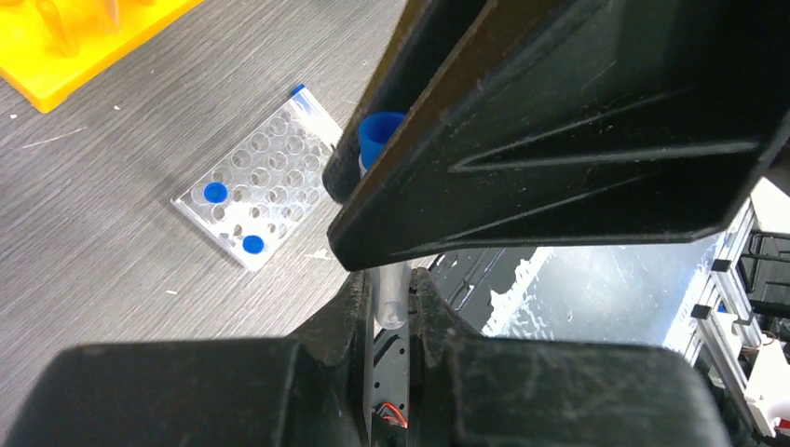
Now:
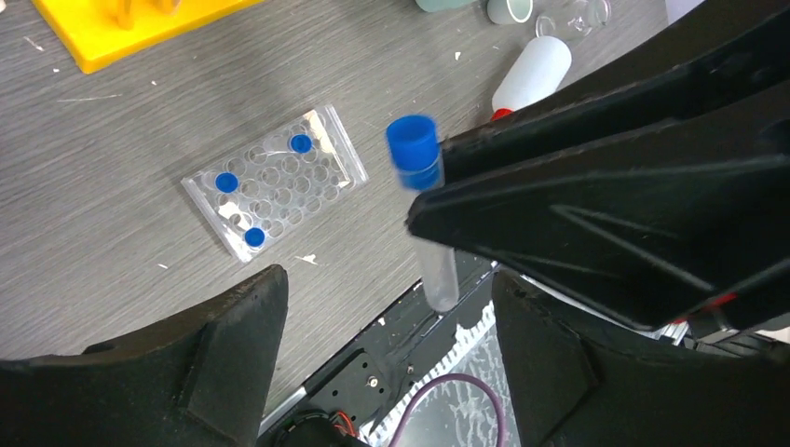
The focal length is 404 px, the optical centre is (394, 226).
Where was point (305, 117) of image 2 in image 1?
[283, 109]
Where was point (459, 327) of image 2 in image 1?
[494, 293]
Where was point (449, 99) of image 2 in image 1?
hidden
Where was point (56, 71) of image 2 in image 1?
[13, 117]
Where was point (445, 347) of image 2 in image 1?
[484, 317]
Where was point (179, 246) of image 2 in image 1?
[183, 268]
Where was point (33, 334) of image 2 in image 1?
hidden
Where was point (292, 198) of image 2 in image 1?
[289, 195]
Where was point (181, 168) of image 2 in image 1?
[166, 188]
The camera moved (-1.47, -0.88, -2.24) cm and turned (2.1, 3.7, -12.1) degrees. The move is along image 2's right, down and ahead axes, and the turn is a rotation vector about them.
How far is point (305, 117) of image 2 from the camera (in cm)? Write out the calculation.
Match in image 1: (283, 109)
Lens distortion: small
Without the rotation = (283, 109) rotated by (-2.1, -3.7, 12.1) degrees = (282, 99)
Shift in x = 282 - 305 = -23 px
Pixels from centre = 282 - 394 = -112 px
Depth = (focal length * move right - pixels from centre * move ahead) / shift = (404 * (-1.47) - (-112) * (-2.24)) / (-23) = (-593.88 - 250.88) / (-23) = -844.76 / (-23) = 36.7 cm
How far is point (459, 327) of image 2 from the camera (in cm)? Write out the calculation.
Match in image 1: (494, 293)
Lens distortion: small
Without the rotation = (494, 293) rotated by (-2.1, -3.7, 12.1) degrees = (450, 324)
Shift in x = 450 - 459 = -9 px, too small to triangulate
Depth: about 49.7 cm
